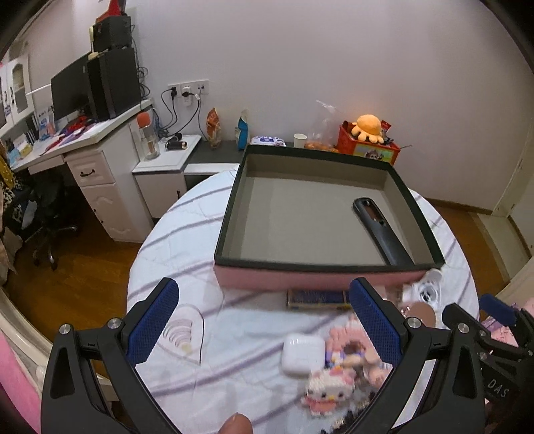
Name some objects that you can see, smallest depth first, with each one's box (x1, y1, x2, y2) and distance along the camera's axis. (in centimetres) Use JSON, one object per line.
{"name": "pink box", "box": [214, 146, 445, 291], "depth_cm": 29.6}
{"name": "orange octopus plush toy", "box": [351, 114, 384, 144], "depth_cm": 89.4}
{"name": "clear bottle", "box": [140, 126, 160, 160], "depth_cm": 92.3}
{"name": "red box", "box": [336, 121, 400, 166], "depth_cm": 99.9}
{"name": "blue snack bag", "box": [235, 109, 250, 151], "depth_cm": 102.3}
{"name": "white paper cup", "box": [293, 134, 307, 148], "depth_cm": 105.2}

